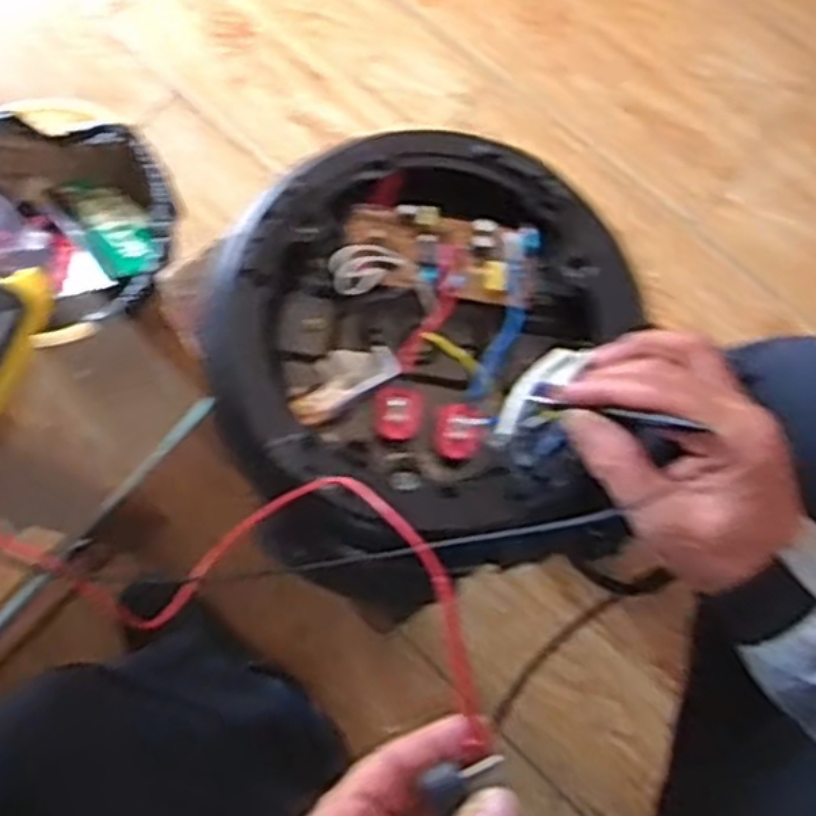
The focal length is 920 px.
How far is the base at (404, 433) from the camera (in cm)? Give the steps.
Edge pixels: (401, 129), (401, 620)
Real span ≈ 29.1 cm
Apparent span = 620 - 129 = 491 px
Depth = focal length * real span / apparent span = 920 * 29.1 / 491 = 54.5 cm
